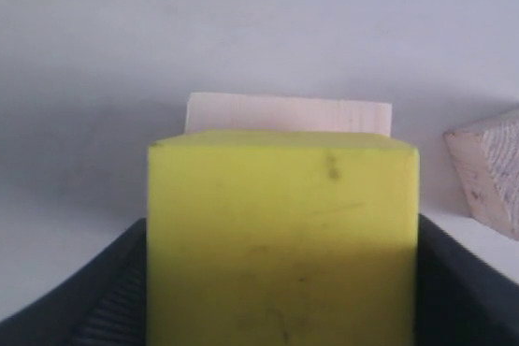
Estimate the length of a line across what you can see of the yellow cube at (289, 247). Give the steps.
Actual size ≈ 5.4 cm
Endpoints: (148, 247), (415, 247)
Size in the image = 415 − 148 = 267 px
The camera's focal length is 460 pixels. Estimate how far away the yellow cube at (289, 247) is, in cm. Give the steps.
Depth = focal length × actual size / size in the image = 460 × 5.4 / 267 = 9.3 cm
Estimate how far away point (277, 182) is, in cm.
9.2
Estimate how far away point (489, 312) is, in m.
0.070
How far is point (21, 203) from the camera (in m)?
0.267
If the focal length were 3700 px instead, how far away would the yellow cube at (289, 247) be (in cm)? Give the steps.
Depth = focal length × actual size / size in the image = 3700 × 5.4 / 267 = 74.8 cm
